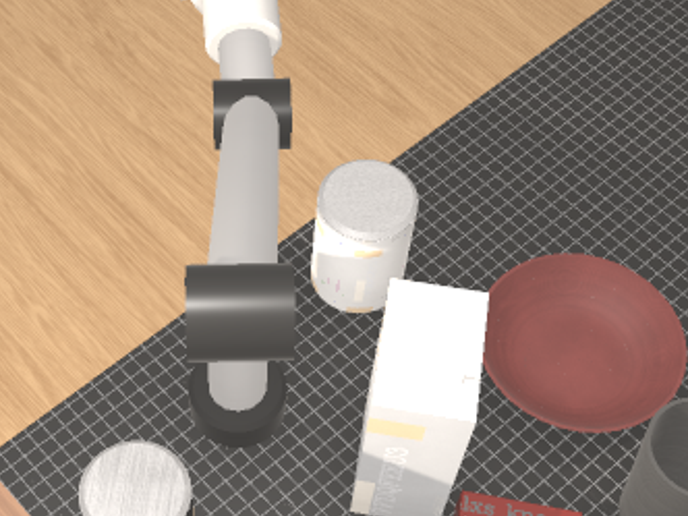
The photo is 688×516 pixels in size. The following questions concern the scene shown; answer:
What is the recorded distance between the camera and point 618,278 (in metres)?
1.012

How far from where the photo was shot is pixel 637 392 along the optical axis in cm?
97.3

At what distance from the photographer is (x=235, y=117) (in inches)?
37.57

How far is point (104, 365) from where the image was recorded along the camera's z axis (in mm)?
1981

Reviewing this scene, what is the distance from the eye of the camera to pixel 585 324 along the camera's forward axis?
1.012 meters
